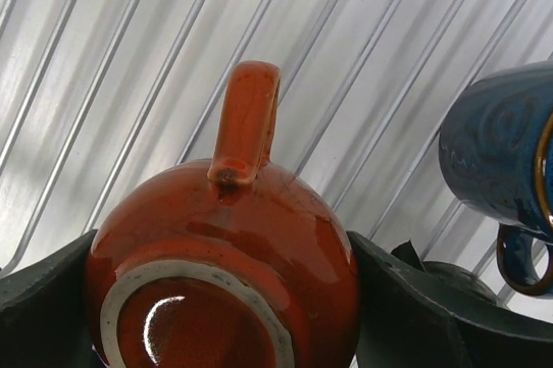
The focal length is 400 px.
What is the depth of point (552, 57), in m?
0.207
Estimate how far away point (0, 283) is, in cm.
9.3
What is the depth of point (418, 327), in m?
0.084
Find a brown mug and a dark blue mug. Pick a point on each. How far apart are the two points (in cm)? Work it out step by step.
Brown mug: pixel (222, 272), depth ≈ 8.7 cm
Dark blue mug: pixel (502, 128), depth ≈ 13.1 cm
Gap across the image ≈ 9.8 cm
Depth gap = 13.1 - 8.7 = 4.4 cm
Total distance = √(gap across the image² + depth gap²) = √(9.8² + 4.4²) = 10.7 cm
